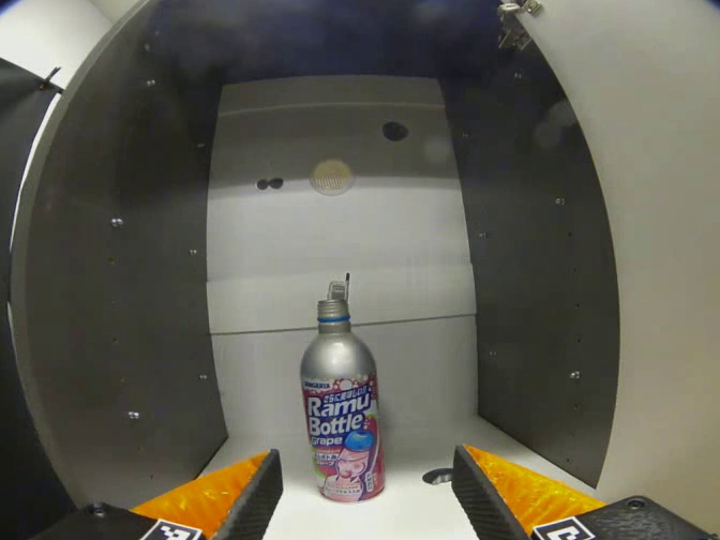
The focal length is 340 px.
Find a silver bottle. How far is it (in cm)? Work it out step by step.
Location: (343, 405)
Edges: (303, 395), (377, 385)
Size in the image = √((377 − 303)² + (395 − 385)²) = 75 px
Actual size ≈ 5.4 cm
Distance = focal length × actual size / size in the image = 340 × 5.4 / 75 = 24.5 cm
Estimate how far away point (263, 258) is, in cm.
39.4
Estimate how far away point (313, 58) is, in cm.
35.6
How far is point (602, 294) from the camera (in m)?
0.193
